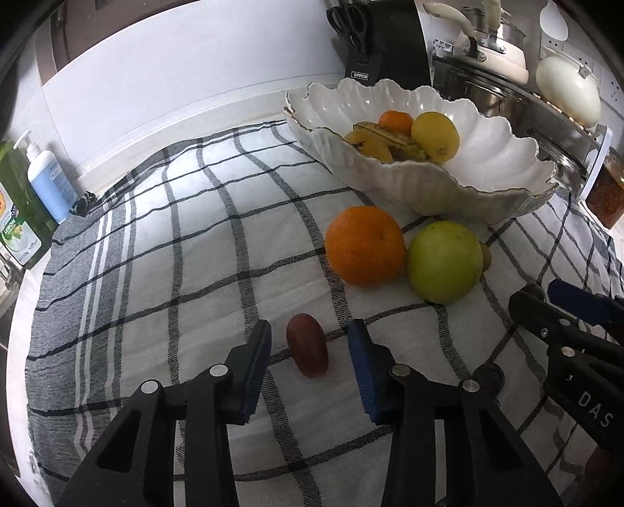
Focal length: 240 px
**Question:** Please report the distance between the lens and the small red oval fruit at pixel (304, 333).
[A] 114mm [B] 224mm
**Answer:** [A] 114mm

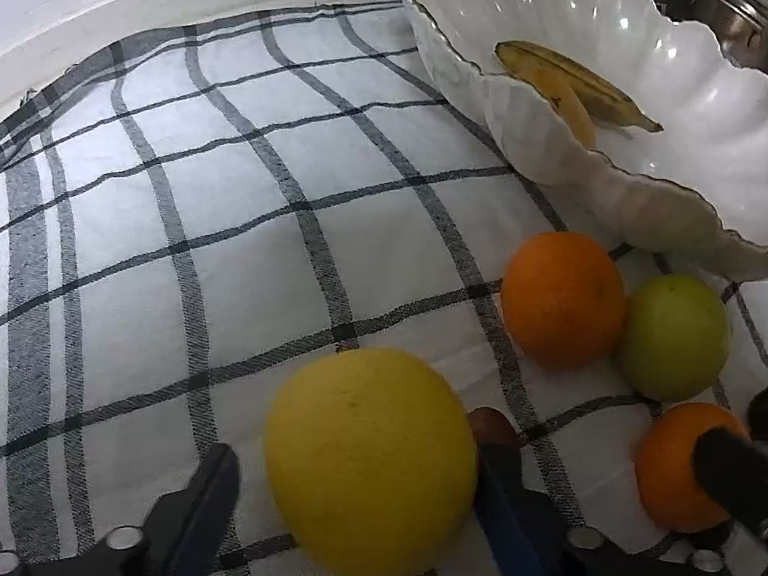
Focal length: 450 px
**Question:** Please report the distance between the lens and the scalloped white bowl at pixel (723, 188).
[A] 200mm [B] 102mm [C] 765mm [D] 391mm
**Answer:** [A] 200mm

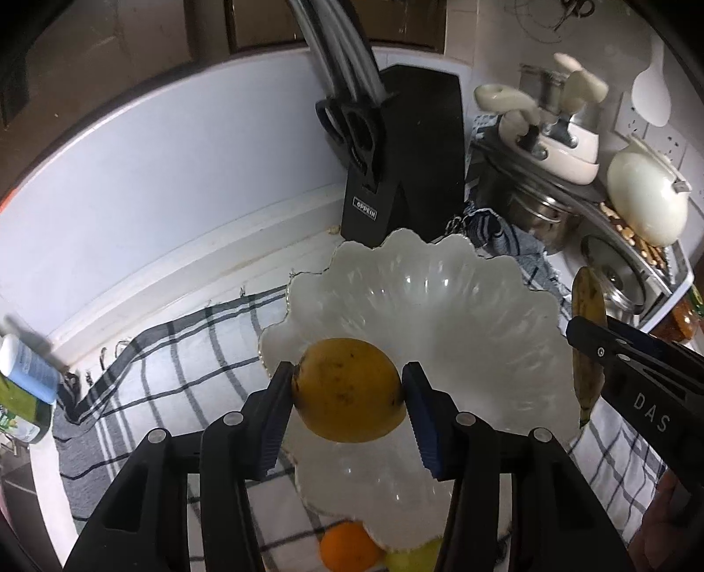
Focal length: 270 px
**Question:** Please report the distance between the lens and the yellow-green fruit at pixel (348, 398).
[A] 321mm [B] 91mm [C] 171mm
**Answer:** [B] 91mm

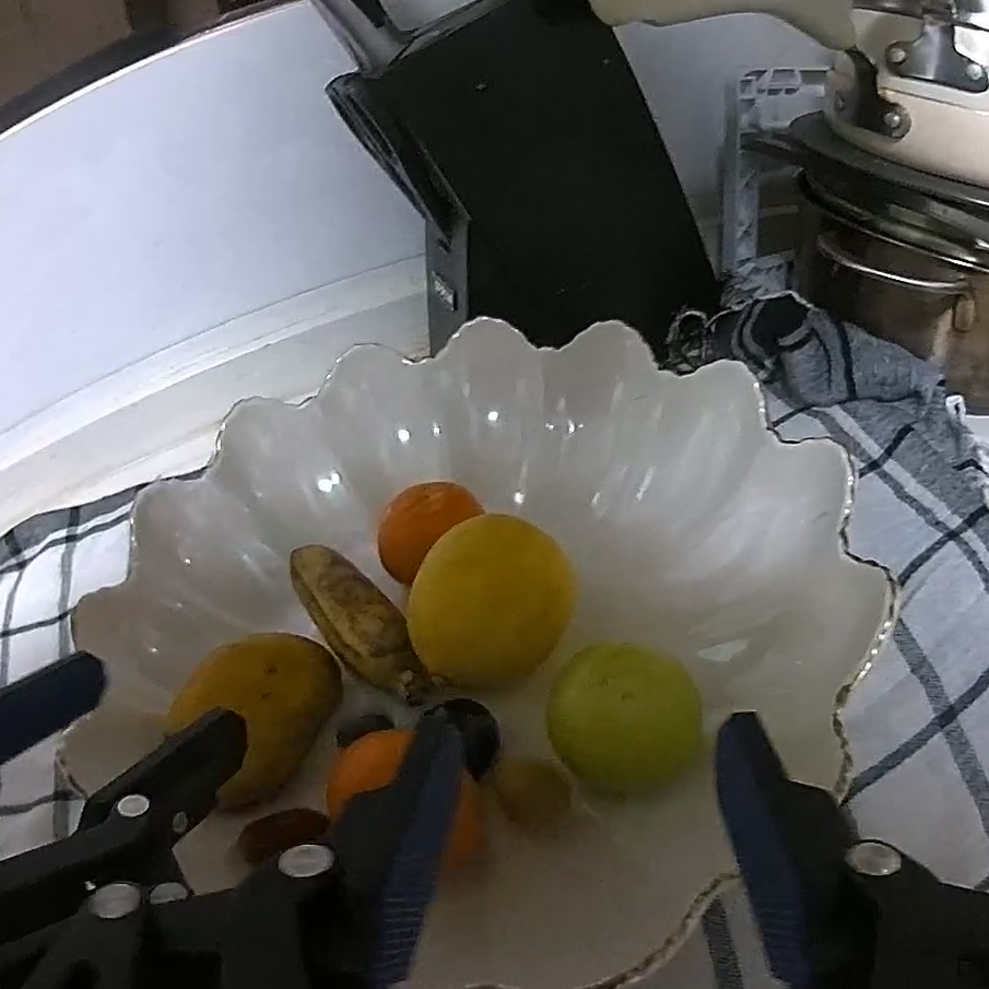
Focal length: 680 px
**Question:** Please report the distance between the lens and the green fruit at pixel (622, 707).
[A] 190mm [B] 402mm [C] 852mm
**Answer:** [A] 190mm

